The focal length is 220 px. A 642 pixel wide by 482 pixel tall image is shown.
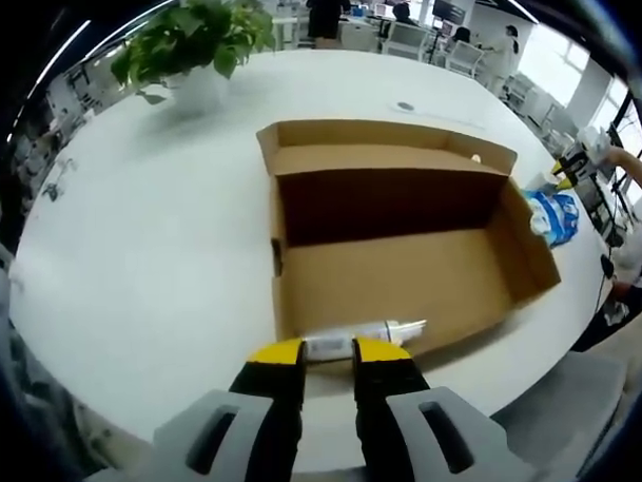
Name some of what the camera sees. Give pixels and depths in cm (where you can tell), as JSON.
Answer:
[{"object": "brown cardboard shoe box", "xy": [406, 274], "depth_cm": 23.1}, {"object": "potted plant", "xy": [189, 43]}, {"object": "white tube", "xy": [370, 333]}]

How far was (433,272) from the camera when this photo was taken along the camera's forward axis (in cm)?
23.2

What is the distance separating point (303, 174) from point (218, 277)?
0.145 m

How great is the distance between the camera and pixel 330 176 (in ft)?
0.625

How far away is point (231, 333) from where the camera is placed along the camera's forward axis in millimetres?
199

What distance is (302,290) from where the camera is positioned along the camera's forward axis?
8.73 inches

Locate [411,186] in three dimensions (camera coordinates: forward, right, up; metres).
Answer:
(0.210, 0.092, 0.056)

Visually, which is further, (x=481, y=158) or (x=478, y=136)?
(x=478, y=136)

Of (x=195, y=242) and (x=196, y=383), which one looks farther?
(x=195, y=242)

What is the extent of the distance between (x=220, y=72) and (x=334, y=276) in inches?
15.14

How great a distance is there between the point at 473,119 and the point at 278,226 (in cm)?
63.3

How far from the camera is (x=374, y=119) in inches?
15.18

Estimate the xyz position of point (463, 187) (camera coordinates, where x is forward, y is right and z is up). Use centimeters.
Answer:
(21.6, 16.6, 6.3)

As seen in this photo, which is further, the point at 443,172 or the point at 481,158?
the point at 481,158

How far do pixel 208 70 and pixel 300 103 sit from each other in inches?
8.68

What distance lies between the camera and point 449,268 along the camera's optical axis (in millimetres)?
235

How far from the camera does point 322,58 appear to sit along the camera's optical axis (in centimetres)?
61.1

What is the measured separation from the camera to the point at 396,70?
58.9cm
